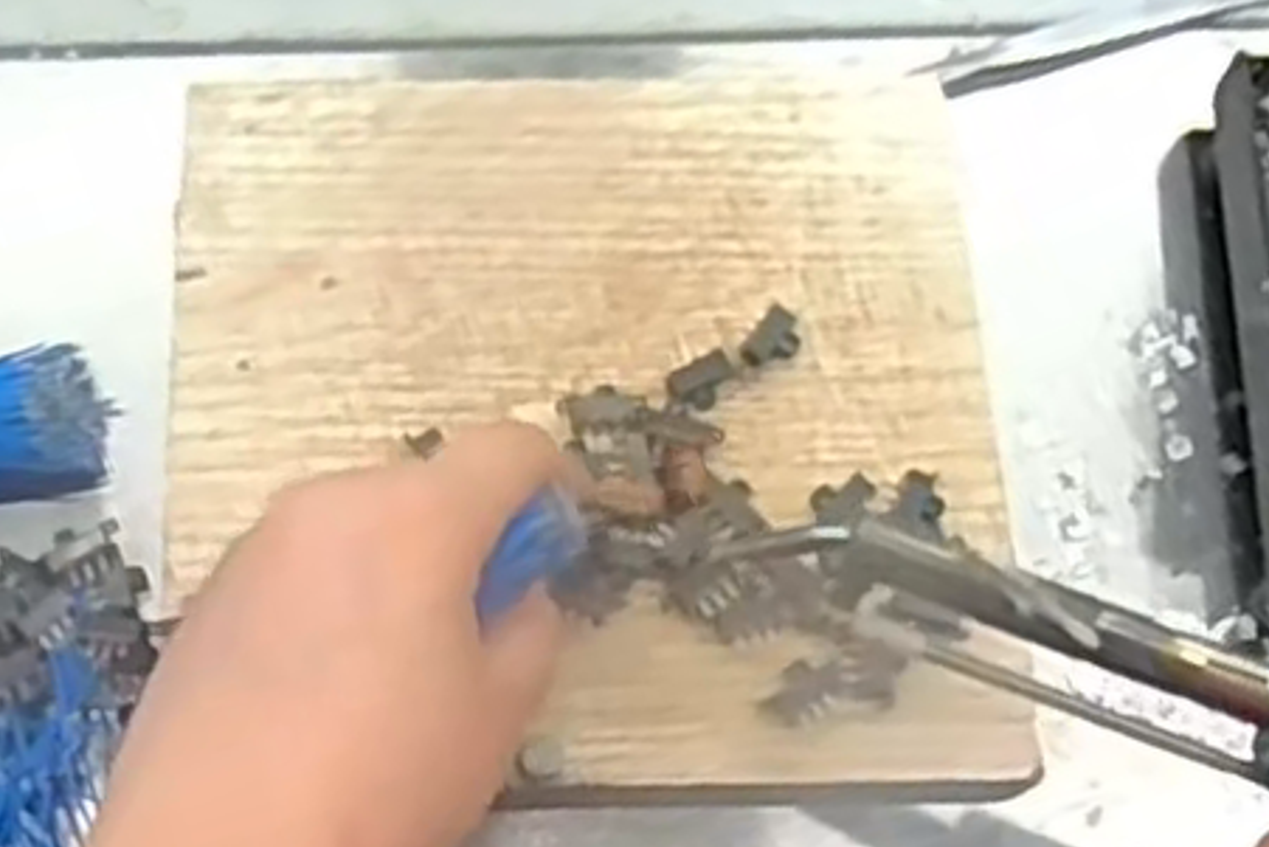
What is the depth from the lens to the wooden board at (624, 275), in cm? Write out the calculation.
Edge pixels: (168, 440), (998, 445)
Physical size across the view ~ 21.5 cm
Size in pixels = sqrt((998 - 168)**2 + (445 - 440)**2) = 830 px
Focal length ~ 1700 px
Depth = focal length * physical size / size in pixels = 1700 * 21.5 / 830 = 44.0 cm
